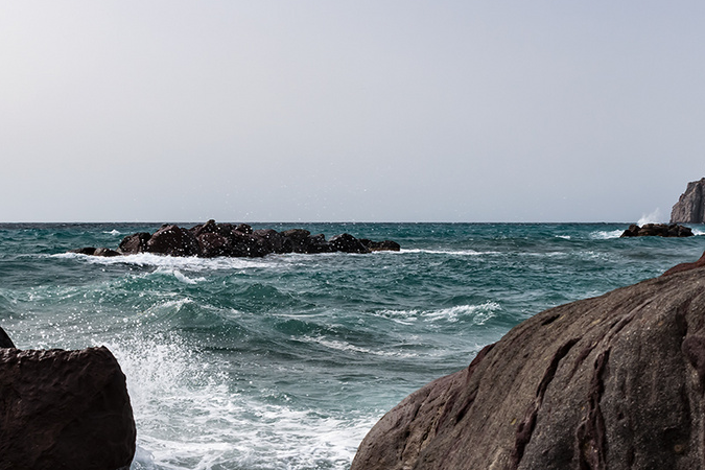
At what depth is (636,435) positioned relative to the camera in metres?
2.67

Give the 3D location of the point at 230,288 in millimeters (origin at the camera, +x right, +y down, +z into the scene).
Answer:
(-2847, 1263, 20052)

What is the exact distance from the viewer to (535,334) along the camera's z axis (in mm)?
3474

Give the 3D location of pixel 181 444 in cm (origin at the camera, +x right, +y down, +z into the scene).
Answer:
(-159, 194, 789)

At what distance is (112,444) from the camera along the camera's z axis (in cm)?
446

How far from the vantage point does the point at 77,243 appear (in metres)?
44.8

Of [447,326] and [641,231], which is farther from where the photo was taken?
[641,231]

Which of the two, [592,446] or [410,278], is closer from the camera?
[592,446]

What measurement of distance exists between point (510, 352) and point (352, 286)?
18.9 meters

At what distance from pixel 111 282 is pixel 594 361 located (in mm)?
19109

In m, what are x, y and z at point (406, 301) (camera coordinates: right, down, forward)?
(1.18, 1.52, 19.80)

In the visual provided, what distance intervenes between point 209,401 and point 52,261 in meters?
20.9

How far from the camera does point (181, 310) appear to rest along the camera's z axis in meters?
15.8

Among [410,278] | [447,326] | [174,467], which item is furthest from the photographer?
[410,278]

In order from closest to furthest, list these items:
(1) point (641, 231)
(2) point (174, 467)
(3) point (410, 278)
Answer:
(2) point (174, 467), (3) point (410, 278), (1) point (641, 231)

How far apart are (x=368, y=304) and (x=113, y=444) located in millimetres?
14537

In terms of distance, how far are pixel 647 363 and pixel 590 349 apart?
0.25 m

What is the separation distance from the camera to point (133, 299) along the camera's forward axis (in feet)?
57.9

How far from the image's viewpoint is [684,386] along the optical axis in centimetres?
270

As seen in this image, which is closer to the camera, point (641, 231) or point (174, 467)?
point (174, 467)

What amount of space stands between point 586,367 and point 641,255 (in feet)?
126

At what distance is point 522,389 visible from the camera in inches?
123

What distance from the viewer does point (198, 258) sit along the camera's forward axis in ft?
106
